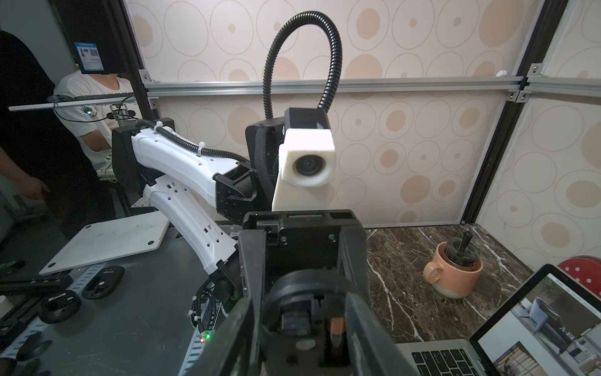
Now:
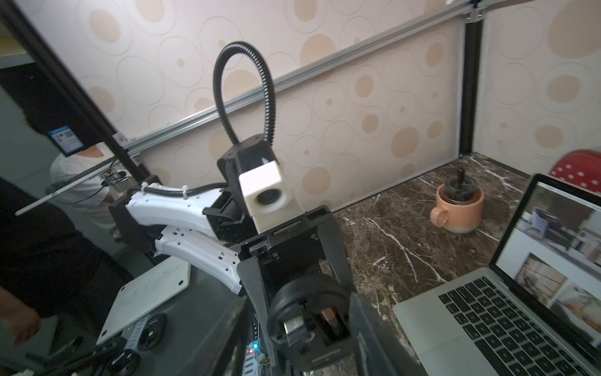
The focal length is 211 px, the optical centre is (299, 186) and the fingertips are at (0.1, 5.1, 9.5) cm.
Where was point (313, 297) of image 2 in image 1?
[332, 296]
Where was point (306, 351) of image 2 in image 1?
[294, 361]
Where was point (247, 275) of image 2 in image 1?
[250, 245]
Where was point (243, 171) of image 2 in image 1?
[292, 128]
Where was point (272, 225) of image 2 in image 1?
[289, 207]
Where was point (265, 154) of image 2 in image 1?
[321, 120]
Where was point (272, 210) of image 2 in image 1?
[306, 184]
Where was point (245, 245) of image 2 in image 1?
[254, 216]
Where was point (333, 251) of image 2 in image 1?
[353, 259]
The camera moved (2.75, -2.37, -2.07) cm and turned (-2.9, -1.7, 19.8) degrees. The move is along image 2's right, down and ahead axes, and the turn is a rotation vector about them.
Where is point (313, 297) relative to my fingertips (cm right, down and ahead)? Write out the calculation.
Same point in image 1: (332, 296)
Lens distortion: small
With the camera's turn undone = (332, 296) rotated by (2.9, 1.7, -19.8) degrees = (371, 265)
Disparity in x = 371 − 313 = 58 px
Pixels from centre = 371 − 299 = 72 px
Depth = (focal length × move right − pixels from centre × move ahead) / disparity = (211 × 2.75 − 72 × (-2.07)) / 58 = (580.25 − (-149.04)) / 58 = 729.29 / 58 = 12.6 cm
Right of the camera ≈ 0.8 cm
Down from the camera ≈ 6.2 cm
From the fingertips = (right, down, depth) − fingertips = (0.8, 6.2, 12.6) − (0.1, 5.1, 9.5) = (0.7, 1.1, 3.1) cm
If I closed now, would that point be between the fingertips? no
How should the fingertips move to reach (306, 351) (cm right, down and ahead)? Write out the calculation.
Same point in image 1: (294, 361)
Lens distortion: small
With the camera's turn undone = (294, 361) rotated by (2.9, 1.7, -19.8) degrees = (356, 335)
Disparity in x = 356 − 306 = 50 px
Pixels from centre = 356 − 299 = 57 px
Depth = (focal length × move right − pixels from centre × move ahead) / disparity = (211 × 2.75 − 57 × (-2.07)) / 50 = (580.25 − (-117.99)) / 50 = 698.24 / 50 = 14.0 cm
Right of the camera ≈ 0.5 cm
Down from the camera ≈ 10.2 cm
From the fingertips = (right, down, depth) − fingertips = (0.5, 10.2, 14.0) − (0.1, 5.1, 9.5) = (0.4, 5.1, 4.5) cm
If I closed now, would that point be between the fingertips? no
